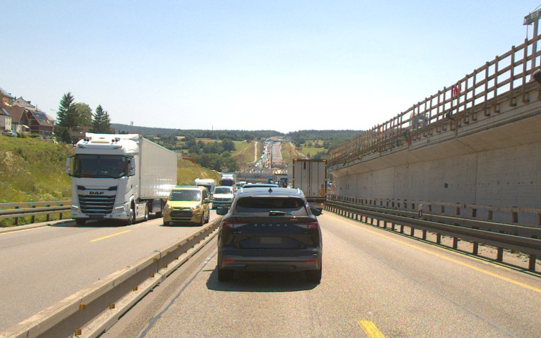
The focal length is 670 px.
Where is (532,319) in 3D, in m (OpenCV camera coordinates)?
(3.23, 1.77, 8.13)

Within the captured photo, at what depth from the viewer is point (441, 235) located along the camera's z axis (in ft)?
74.0

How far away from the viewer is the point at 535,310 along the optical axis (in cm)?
894

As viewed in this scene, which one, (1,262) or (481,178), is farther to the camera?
(481,178)

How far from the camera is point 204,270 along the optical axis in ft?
43.1

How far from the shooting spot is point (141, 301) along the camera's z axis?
932 cm

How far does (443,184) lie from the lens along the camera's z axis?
35209 millimetres

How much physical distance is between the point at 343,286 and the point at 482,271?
3943 millimetres

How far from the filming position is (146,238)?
2178cm

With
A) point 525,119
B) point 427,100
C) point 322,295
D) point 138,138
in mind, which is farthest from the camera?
point 427,100

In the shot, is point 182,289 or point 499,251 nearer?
point 182,289

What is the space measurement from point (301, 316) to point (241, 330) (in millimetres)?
1160

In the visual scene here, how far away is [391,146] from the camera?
4428 cm

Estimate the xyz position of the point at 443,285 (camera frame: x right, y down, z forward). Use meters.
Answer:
(2.95, 1.89, 11.30)

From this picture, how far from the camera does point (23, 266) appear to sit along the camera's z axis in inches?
528

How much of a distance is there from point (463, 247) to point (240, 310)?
12.9m

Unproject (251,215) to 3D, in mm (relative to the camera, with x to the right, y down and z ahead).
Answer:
(-297, 711, 10665)

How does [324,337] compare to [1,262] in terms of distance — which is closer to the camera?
[324,337]

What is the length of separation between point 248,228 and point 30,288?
351 centimetres

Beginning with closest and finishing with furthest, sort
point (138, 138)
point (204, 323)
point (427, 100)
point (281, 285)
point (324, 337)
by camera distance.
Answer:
point (324, 337)
point (204, 323)
point (281, 285)
point (138, 138)
point (427, 100)

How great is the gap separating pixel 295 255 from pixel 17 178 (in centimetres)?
6166

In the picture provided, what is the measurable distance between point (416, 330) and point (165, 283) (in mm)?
5140

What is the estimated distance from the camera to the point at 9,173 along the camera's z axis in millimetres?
66697
